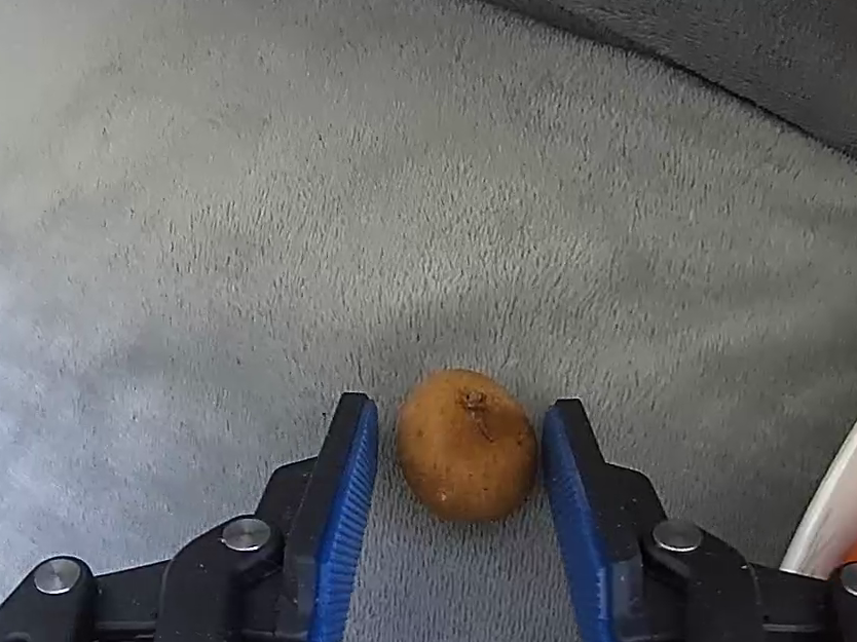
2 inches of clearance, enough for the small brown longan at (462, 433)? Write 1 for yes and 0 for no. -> 1
